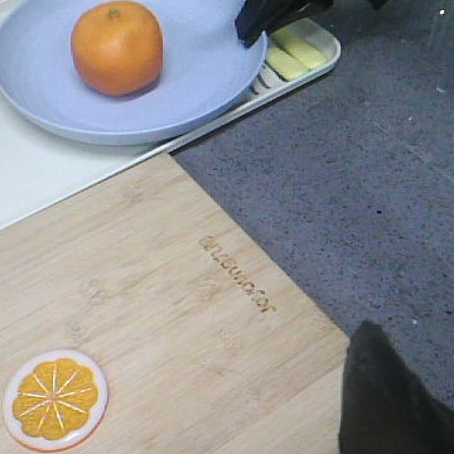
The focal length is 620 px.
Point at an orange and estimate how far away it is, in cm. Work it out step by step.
Location: (117, 39)
Opposite edges: (73, 59), (162, 36)
Span in pixels = √((162 − 73)² + (59 − 36)²) = 92 px
Physical span ≈ 7.2 cm
Depth = focal length × physical span ÷ span in pixels = 620 × 7.2 ÷ 92 = 48.5 cm
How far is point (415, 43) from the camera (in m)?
0.541
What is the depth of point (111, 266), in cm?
39.1
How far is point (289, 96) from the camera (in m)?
0.507
